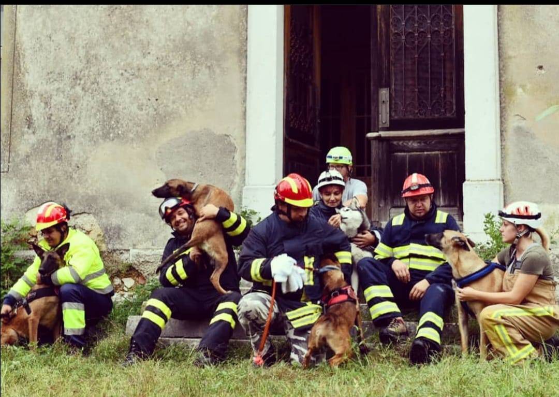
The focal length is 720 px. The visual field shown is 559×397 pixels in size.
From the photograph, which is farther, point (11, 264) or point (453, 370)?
point (11, 264)

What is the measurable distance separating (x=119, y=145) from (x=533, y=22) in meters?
5.03

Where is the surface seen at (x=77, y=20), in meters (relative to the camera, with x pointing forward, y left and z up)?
(9.25, 2.60, 2.29)

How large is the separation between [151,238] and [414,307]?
11.9ft

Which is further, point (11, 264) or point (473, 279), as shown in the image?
point (11, 264)

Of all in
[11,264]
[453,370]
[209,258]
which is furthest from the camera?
[11,264]

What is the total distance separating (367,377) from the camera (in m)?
5.10

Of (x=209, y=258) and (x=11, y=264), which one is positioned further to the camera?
(x=11, y=264)

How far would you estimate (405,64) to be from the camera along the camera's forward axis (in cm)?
876

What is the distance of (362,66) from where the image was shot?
12.9 metres

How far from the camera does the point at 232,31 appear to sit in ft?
28.5

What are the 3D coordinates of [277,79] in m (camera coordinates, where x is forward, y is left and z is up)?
(8.52, 0.02, 1.41)

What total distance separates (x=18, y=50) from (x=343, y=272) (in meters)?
5.81

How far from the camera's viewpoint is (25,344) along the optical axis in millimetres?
6711

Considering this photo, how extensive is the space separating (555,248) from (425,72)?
2670mm

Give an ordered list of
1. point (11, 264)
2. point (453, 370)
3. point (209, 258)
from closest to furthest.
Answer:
point (453, 370), point (209, 258), point (11, 264)

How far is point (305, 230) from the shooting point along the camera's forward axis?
6086 millimetres

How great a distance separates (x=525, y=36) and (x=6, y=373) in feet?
20.1

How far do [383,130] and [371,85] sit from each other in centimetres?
59

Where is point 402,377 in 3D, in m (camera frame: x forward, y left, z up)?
(4.97, -0.85, -1.24)

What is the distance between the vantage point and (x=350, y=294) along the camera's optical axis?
5.82m

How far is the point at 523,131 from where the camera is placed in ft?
25.3

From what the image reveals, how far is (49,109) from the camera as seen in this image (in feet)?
30.3
